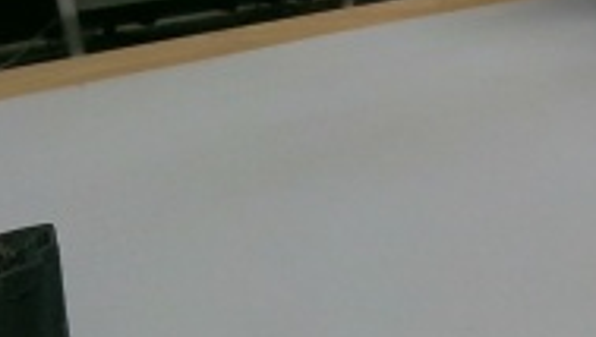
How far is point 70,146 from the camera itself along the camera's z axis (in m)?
0.367

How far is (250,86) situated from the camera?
428 millimetres

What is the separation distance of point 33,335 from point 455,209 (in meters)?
0.253

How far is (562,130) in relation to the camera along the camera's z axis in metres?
0.373

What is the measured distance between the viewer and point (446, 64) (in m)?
0.451

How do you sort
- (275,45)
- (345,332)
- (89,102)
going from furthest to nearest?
(275,45), (89,102), (345,332)

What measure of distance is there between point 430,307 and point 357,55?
0.814 feet

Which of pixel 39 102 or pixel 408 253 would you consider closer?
pixel 408 253

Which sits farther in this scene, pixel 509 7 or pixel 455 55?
pixel 509 7

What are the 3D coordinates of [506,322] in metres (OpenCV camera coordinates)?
(0.077, 0.057, 0.246)

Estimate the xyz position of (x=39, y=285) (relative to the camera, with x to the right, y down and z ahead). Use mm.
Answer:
(-30, 14, 82)

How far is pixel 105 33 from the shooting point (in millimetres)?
2171

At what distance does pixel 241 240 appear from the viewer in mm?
294

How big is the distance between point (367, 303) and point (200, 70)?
0.241 meters

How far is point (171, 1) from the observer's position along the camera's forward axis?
221.3 cm

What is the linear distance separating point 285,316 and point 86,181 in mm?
138

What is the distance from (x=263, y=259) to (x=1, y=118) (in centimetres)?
20.0

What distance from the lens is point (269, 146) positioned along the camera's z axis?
1.192 feet

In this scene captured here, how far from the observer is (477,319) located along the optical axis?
24.8cm

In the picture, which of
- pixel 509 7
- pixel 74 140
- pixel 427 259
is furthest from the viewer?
pixel 509 7

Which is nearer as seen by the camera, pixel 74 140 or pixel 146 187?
pixel 146 187

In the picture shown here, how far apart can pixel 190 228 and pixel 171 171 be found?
49 millimetres

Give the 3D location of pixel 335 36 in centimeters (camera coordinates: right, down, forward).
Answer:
(2.8, -9.3, 49.8)
